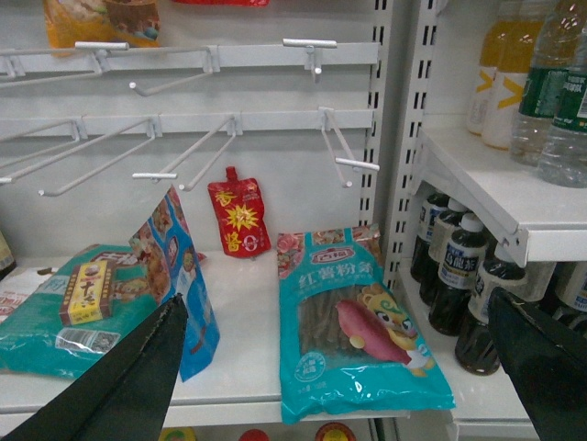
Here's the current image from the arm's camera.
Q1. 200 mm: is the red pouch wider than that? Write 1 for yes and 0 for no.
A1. 0

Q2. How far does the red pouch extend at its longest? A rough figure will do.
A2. Around 177 mm.

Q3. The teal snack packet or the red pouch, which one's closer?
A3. The teal snack packet.

